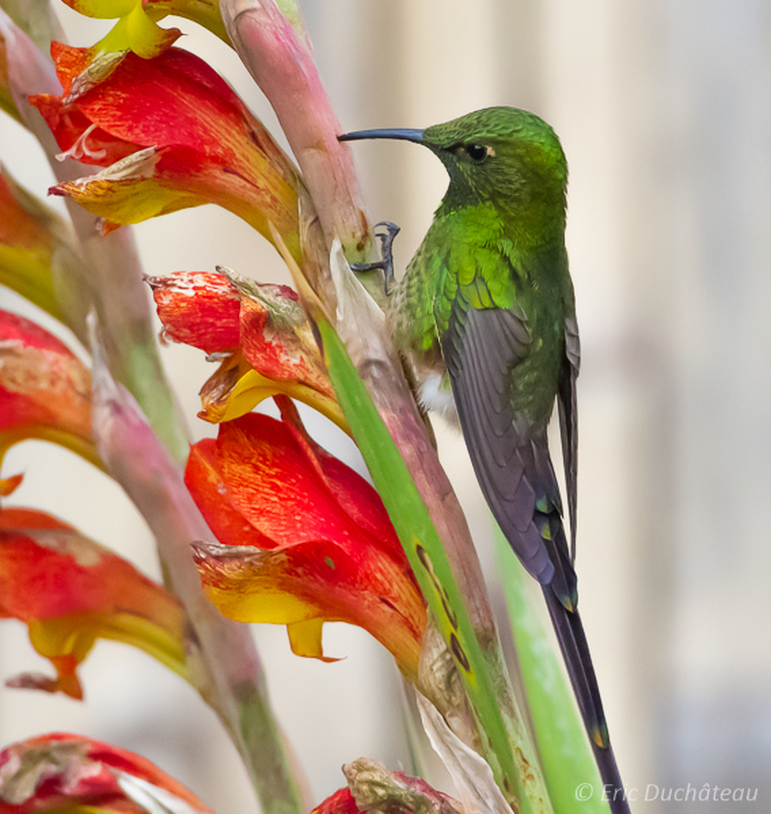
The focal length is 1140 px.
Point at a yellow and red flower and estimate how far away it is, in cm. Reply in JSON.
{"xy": [299, 537], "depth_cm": 19.5}
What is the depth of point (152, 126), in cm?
19.9
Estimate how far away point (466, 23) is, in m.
0.227
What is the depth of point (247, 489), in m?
0.200
